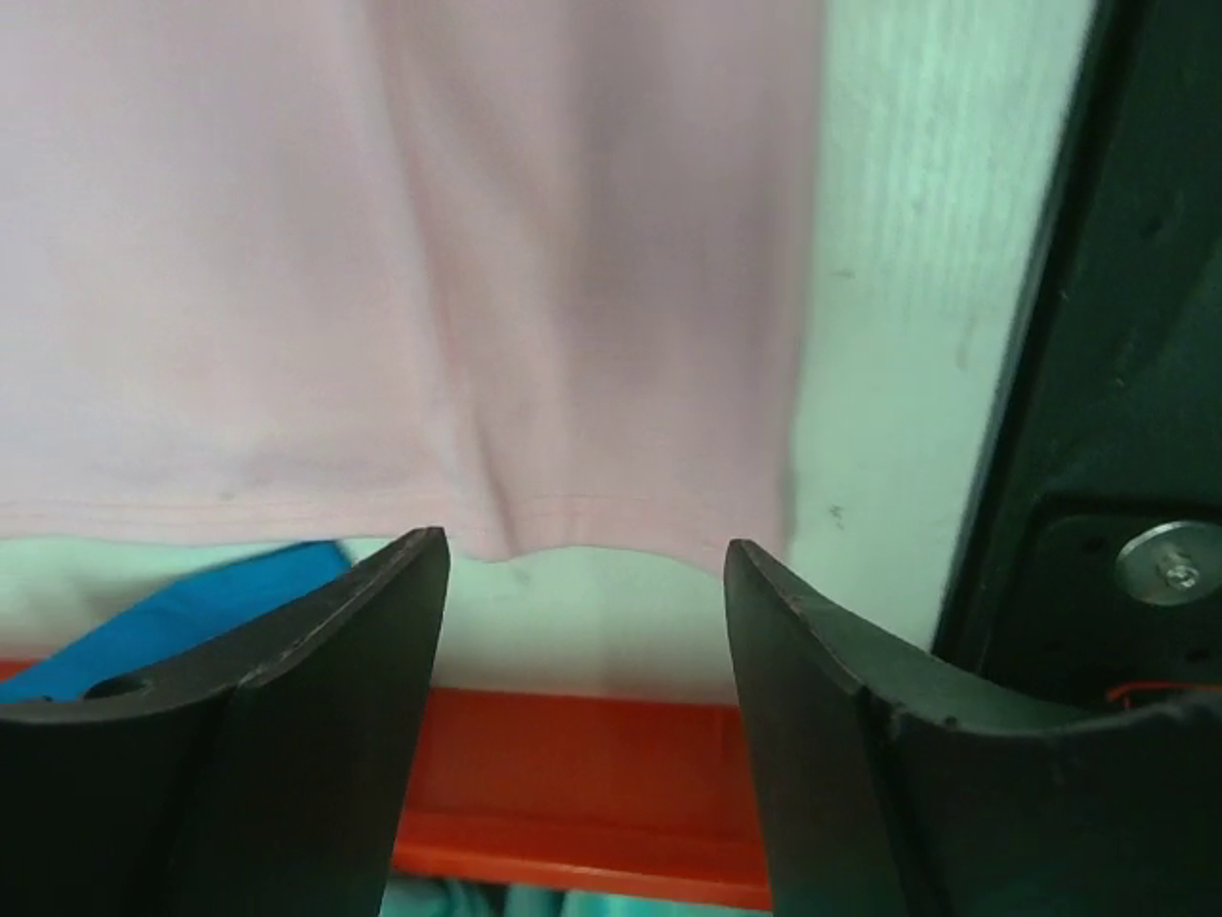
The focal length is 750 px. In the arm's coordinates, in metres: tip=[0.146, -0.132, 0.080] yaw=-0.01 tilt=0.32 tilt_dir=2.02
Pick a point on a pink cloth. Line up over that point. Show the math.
Pink cloth: at (375, 266)
Going straight down, the gripper lands at: (632, 381)
Error right in the picture ≈ -0.070 m
Error up in the picture ≈ 0.029 m
Picture right, in the arm's axes = (cos(yaw), sin(yaw)) = (cos(-0.01), sin(-0.01)) = (1.000, -0.010)
Picture up, in the arm's axes = (-sin(yaw), cos(yaw)) = (0.010, 1.000)
Move = error right × picture right + error up × picture up = -0.070 × (1.000, -0.010) + 0.029 × (0.010, 1.000) = (-0.070, 0.030) m
Goal = tip + move = (0.146, -0.132) + (-0.070, 0.030) = (0.076, -0.102) m
Length of the move = √((-0.070)² + 0.030²) = 0.076 m
Lined up already (within 0.02 m)? 0.076 ≥ 0.02, so no
